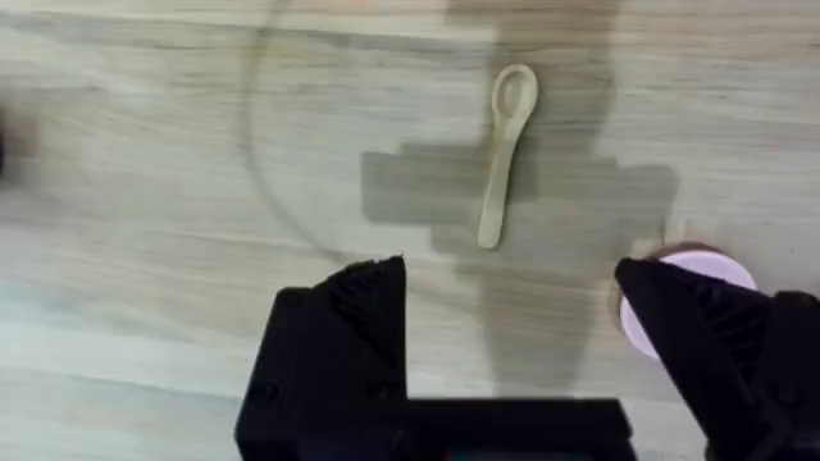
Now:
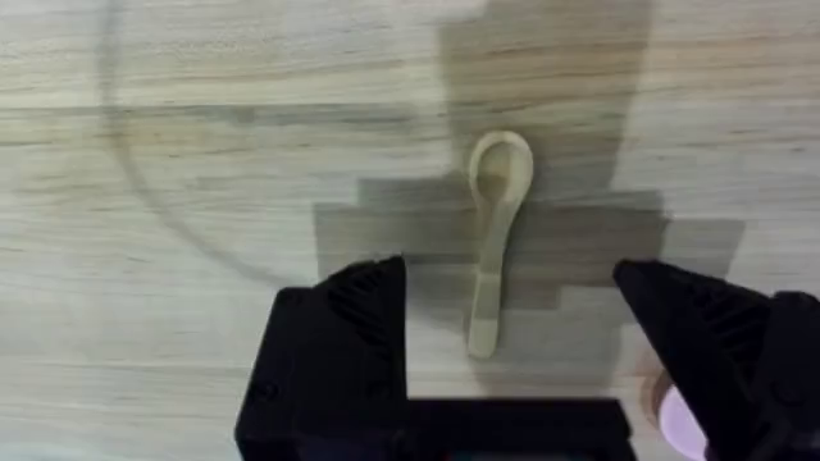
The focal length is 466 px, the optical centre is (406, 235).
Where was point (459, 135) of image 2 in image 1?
[489, 67]
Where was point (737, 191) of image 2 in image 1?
[680, 125]
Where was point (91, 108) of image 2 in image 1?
[237, 25]
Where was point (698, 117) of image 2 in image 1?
[653, 66]
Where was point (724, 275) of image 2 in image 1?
[672, 194]
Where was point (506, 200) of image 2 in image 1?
[516, 117]
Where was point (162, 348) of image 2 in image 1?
[243, 224]
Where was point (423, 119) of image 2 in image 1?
[464, 53]
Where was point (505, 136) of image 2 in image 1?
[520, 67]
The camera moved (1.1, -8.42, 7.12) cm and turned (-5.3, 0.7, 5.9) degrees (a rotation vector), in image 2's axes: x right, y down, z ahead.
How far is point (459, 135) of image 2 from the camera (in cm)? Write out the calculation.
Same point in image 1: (489, 67)
Lens distortion: small
Corrected for the turn = (489, 67) rotated by (5.3, -0.7, -5.9) degrees = (466, 9)
Parallax in y = 9 - 135 = -126 px
Pixels from centre = 9 - 235 = -226 px
Depth = (focal length * move down - pixels from centre * move ahead) / parallax = (466 * (-8.42) - (-226) * 7.12) / (-126) = (-3923.72 - (-1609.12)) / (-126) = -2314.6 / (-126) = 18.4 cm
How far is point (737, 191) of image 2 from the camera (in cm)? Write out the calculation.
Same point in image 1: (680, 125)
Lens distortion: small
Corrected for the turn = (680, 125) rotated by (5.3, -0.7, -5.9) degrees = (665, 51)
Parallax in y = 51 - 191 = -140 px
Pixels from centre = 51 - 235 = -184 px
Depth = (focal length * move down - pixels from centre * move ahead) / parallax = (466 * (-8.42) - (-184) * 7.12) / (-140) = (-3923.72 - (-1310.08)) / (-140) = -2613.64 / (-140) = 18.7 cm
